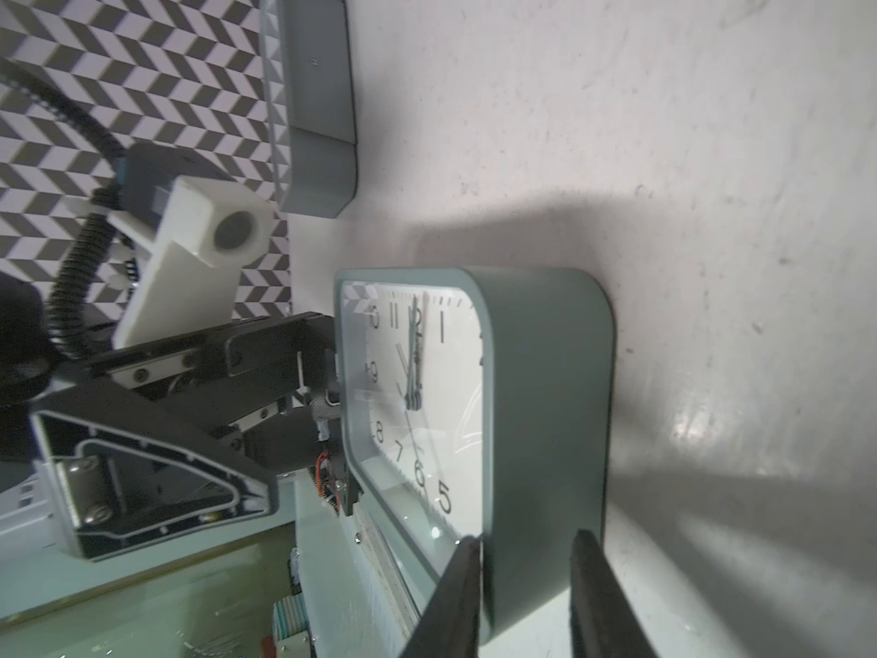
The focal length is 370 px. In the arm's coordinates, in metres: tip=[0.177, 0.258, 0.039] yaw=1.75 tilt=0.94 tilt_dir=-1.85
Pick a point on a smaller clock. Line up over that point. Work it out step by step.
Smaller clock: at (501, 448)
Spot straight below the gripper: (496, 546)
Gap right in the picture: about 0.005 m
Gap up in the picture: about 0.027 m
Picture right, in the arm's axes = (cos(yaw), sin(yaw)) = (cos(1.75), sin(1.75)) = (-0.178, 0.984)
Picture up, in the arm's axes = (-sin(yaw), cos(yaw)) = (-0.984, -0.178)
Move = gap right * picture right + gap up * picture up = 0.005 * (-0.178, 0.984) + 0.027 * (-0.984, -0.178) = (-0.027, 0.000) m
New position = tip + move = (0.177, 0.258) + (-0.027, 0.000) = (0.150, 0.258) m
Length of the move = sqrt((-0.027)^2 + 0.000^2) = 0.027 m
Lined up before the move (within 0.02 m)? 0.027 >= 0.02, so no
